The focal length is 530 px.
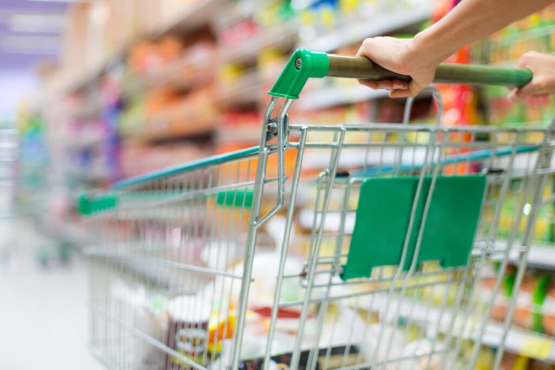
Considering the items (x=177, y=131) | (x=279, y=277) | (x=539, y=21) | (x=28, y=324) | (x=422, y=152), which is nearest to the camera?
(x=279, y=277)

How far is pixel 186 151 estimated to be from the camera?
4.41 metres

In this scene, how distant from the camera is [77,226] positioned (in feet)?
22.6

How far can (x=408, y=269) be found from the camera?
3.50 ft

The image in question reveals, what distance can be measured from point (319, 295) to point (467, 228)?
66 cm

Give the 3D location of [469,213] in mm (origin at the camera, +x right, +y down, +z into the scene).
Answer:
(395, 59, 1095)

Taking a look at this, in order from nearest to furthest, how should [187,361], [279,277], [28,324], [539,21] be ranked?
[279,277], [187,361], [539,21], [28,324]

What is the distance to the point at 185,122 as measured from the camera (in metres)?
4.44

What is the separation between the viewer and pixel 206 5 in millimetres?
3967

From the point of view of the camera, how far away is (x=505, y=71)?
105 cm

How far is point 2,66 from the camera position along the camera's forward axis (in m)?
15.2

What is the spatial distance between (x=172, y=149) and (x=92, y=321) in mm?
3386

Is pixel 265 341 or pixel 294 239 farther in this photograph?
pixel 294 239

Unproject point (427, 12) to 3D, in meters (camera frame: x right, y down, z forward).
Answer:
(0.58, -0.67, 2.07)

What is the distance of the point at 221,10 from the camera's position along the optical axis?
4.08 meters

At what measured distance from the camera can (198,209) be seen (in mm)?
1142

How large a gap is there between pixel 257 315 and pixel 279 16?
7.34ft

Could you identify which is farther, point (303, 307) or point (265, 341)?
point (265, 341)

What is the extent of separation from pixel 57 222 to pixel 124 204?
6.61 metres

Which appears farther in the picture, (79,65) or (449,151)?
(79,65)

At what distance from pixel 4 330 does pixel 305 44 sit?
2.35 m

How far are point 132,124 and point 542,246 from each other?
4614 millimetres

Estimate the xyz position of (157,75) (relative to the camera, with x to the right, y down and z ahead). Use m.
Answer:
(-1.11, -1.02, 4.95)
